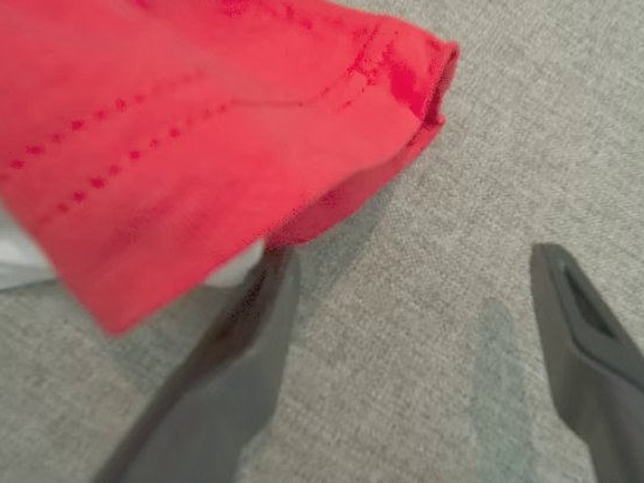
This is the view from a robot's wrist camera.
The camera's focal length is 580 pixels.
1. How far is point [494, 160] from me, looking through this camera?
Relative to the camera, point [494, 160] sits at a depth of 0.134 meters.
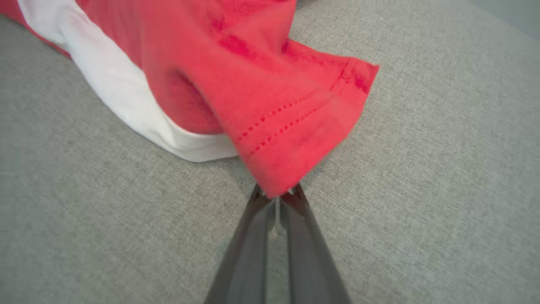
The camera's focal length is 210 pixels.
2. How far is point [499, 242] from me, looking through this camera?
Relative to the camera, point [499, 242] sits at a depth of 0.111 meters.
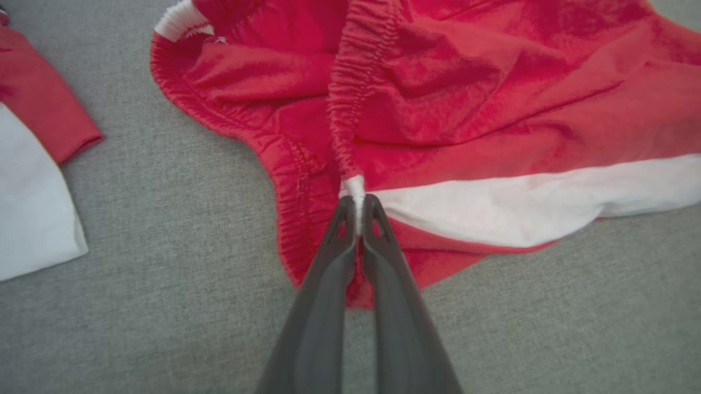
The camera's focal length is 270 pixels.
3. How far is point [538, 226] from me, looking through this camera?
Relative to the camera, point [538, 226] sits at a depth of 0.117 meters.
